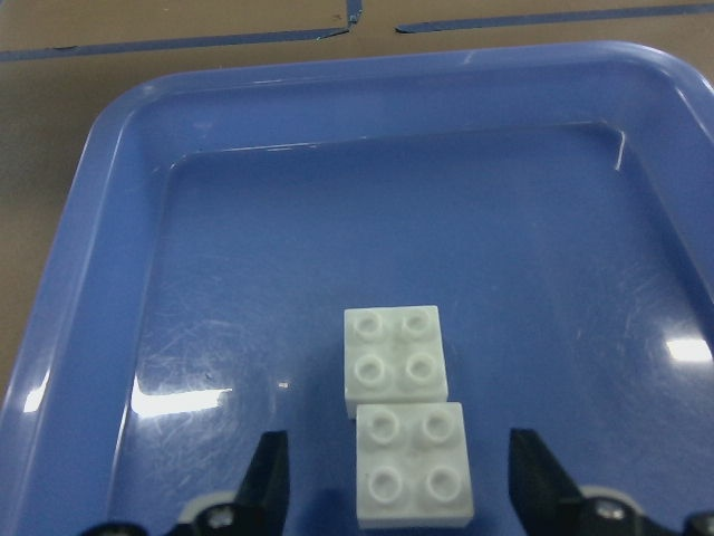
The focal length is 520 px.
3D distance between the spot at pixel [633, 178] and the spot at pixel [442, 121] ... 9.0 cm.
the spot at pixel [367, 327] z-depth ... 17.4 cm.
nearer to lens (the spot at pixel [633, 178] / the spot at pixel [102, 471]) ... The spot at pixel [102, 471].
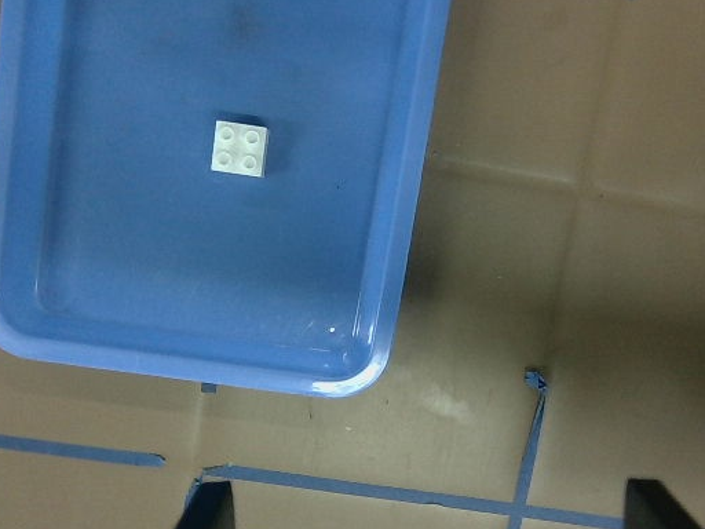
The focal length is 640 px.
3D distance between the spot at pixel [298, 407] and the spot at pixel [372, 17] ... 27.6 cm.
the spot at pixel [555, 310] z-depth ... 45.9 cm.
